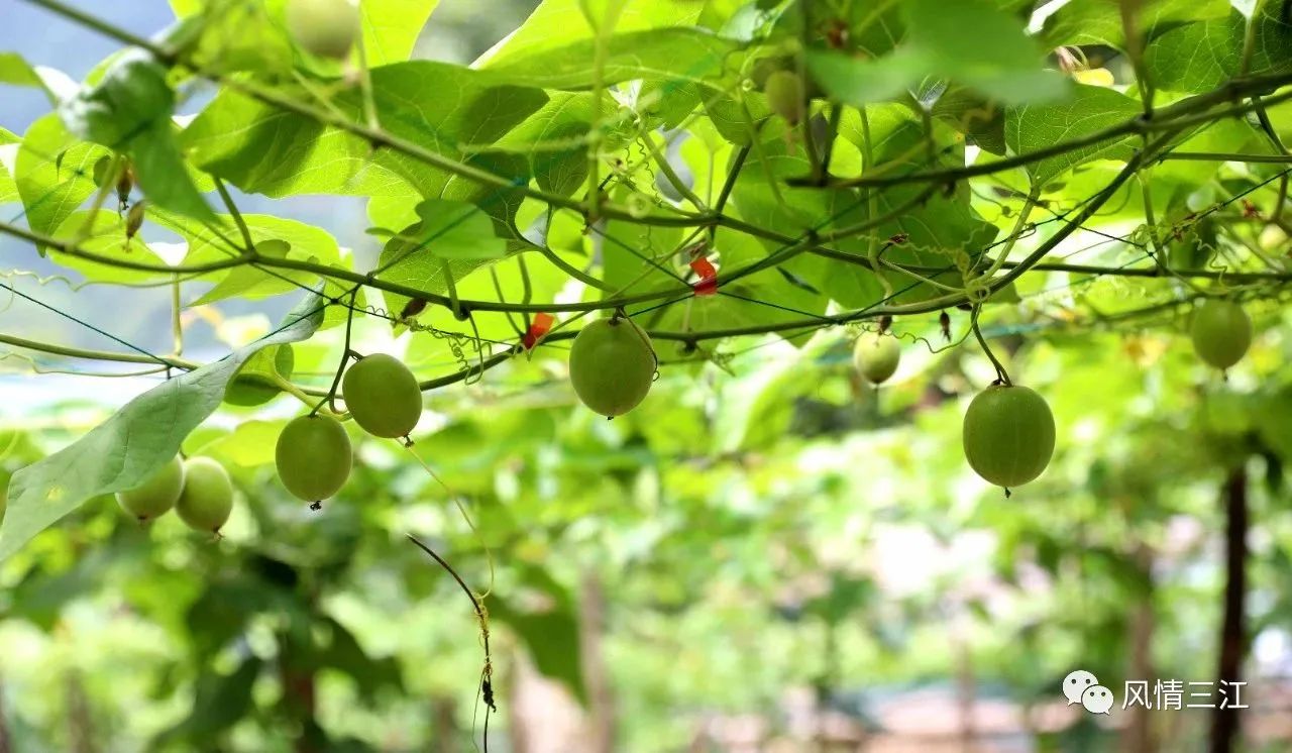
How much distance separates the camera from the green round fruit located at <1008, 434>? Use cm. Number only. 106.4
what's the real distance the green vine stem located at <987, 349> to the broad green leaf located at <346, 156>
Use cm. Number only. 39.0
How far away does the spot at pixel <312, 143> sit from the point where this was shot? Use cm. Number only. 101.2
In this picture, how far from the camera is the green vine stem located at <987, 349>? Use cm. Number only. 107.5
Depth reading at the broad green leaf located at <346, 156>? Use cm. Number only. 102.8
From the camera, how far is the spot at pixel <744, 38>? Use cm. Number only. 92.6
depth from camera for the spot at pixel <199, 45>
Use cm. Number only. 86.2
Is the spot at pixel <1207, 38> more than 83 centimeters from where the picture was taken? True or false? true
